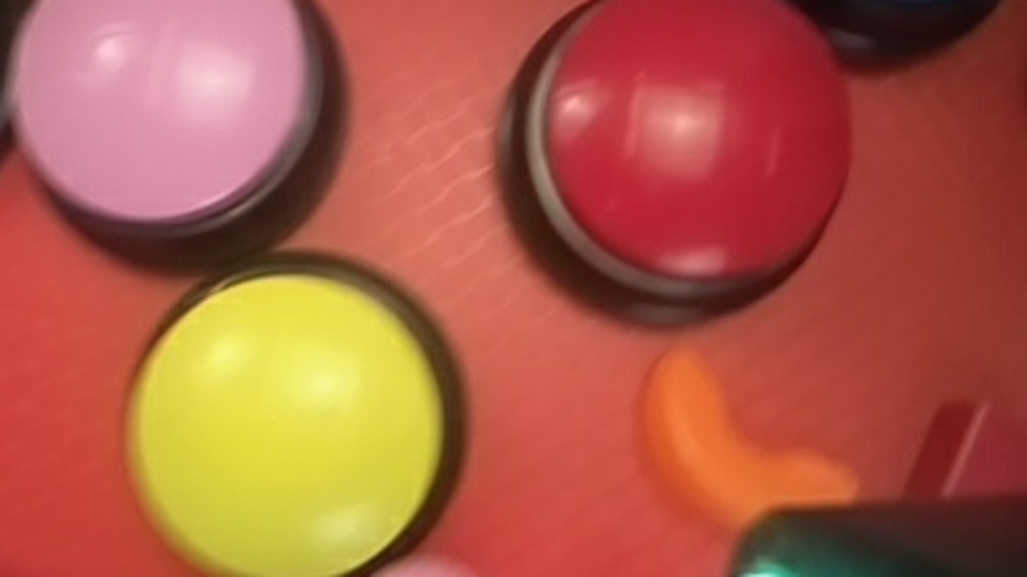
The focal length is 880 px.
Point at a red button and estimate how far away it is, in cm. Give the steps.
Position in the image: (690, 136)
Edge pixels: (538, 97), (846, 159)
Span in the image = √((846 − 538)² + (159 − 97)²) = 314 px
Actual span ≈ 7.3 cm
Depth = focal length × actual span / span in the image = 880 × 7.3 / 314 = 20.5 cm
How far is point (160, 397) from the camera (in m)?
0.201
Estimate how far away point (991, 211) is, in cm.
23.2
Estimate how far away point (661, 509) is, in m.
0.230
